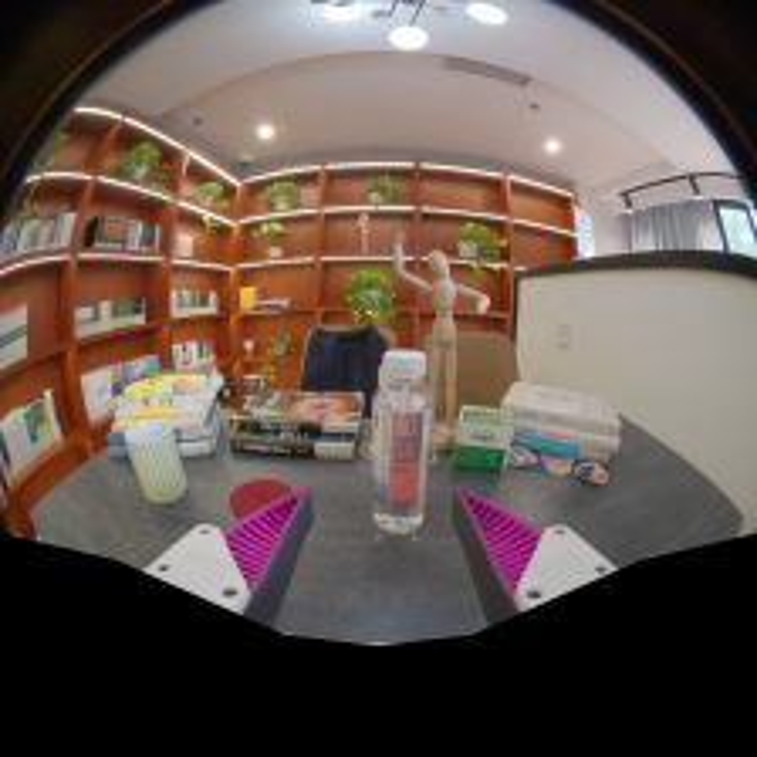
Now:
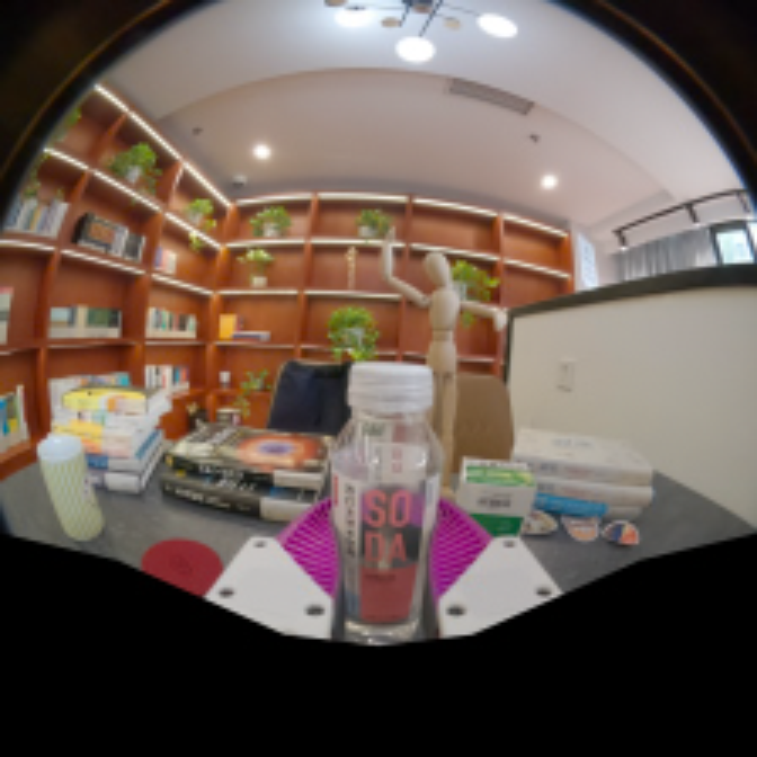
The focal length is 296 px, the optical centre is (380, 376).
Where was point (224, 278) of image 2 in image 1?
[240, 253]
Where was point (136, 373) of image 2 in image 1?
[164, 353]
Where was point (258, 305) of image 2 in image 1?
[276, 275]
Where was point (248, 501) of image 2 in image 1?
[305, 446]
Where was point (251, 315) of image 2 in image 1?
[270, 285]
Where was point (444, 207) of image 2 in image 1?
[451, 171]
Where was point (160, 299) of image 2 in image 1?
[180, 280]
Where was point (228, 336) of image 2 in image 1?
[249, 306]
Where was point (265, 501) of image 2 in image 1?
[318, 445]
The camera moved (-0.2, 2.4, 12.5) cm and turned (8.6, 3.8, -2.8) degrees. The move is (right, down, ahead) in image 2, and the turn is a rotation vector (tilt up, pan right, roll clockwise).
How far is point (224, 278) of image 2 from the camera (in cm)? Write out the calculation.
In image 1: (240, 253)
Lens distortion: too large to triangulate
Estimated depth ≈ 224.5 cm
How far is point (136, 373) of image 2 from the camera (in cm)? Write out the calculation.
In image 1: (164, 353)
Lens distortion: too large to triangulate
Estimated depth ≈ 138.1 cm
